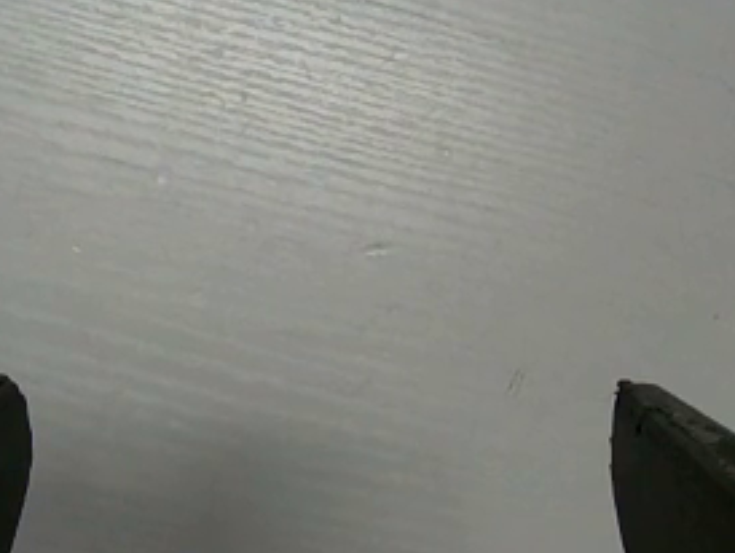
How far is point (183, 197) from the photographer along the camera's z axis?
0.245 metres

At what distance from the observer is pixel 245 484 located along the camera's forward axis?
0.251m

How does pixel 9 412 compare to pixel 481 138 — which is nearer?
pixel 9 412

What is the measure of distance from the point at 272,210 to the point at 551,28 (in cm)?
8.4

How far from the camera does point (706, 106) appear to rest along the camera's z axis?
0.276 m

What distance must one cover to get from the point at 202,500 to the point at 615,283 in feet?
0.384

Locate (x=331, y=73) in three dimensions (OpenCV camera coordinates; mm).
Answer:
(-9, -48, 252)

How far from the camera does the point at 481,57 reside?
0.856ft

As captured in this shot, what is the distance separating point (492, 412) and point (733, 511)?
0.165m

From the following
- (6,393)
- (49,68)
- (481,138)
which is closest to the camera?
(6,393)

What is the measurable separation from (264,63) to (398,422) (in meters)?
0.092

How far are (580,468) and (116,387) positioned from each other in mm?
119

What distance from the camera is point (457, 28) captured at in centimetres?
25.9

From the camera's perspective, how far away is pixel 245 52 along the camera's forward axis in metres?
0.247

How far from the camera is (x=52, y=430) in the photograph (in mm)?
240

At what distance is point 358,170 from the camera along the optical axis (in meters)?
0.254

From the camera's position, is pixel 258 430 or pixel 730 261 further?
pixel 730 261

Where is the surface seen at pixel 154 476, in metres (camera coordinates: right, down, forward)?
(-0.050, 0.047, 0.245)

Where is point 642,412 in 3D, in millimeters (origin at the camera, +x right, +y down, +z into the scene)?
(35, 17, 134)

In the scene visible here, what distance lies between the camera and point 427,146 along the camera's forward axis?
0.258 m

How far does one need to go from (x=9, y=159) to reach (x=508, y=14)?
12.5 cm

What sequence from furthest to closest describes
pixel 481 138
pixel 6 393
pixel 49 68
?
1. pixel 481 138
2. pixel 49 68
3. pixel 6 393

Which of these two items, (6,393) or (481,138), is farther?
(481,138)
